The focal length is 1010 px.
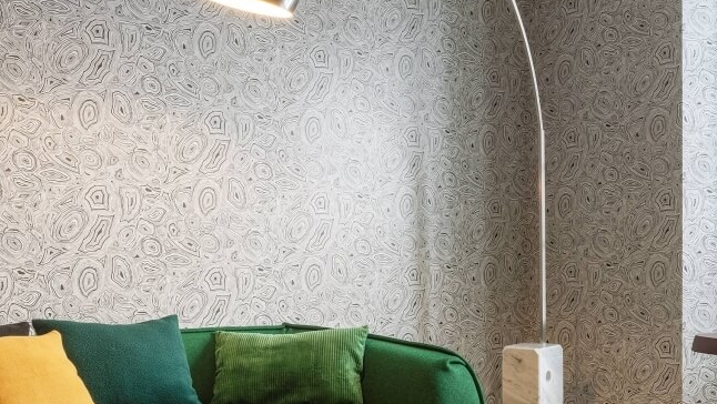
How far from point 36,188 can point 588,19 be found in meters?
2.93

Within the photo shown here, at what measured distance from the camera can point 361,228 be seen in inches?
194

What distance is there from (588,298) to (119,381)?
265 centimetres

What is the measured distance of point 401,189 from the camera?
5064 millimetres

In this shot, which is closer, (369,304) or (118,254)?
(118,254)

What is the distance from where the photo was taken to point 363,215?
4.93 meters

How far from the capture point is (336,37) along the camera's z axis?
16.1ft

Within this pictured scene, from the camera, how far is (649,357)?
4967mm

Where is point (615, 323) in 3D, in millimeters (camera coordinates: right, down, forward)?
(1291, 614, 5131)

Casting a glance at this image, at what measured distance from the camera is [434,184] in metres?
5.19

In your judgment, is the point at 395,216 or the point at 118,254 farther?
the point at 395,216

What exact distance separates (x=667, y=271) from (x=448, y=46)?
5.16ft

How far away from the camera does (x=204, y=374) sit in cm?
401

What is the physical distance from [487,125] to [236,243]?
1.62 metres

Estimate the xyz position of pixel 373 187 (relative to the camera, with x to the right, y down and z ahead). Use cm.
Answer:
(7, -7, 497)

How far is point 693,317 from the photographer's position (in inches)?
191

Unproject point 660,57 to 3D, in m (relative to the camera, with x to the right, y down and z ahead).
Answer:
(1.44, -0.69, 4.96)

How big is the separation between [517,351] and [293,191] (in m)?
1.31

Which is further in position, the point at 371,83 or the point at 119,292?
the point at 371,83

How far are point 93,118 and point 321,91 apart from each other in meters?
1.14

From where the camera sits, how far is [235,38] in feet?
15.0
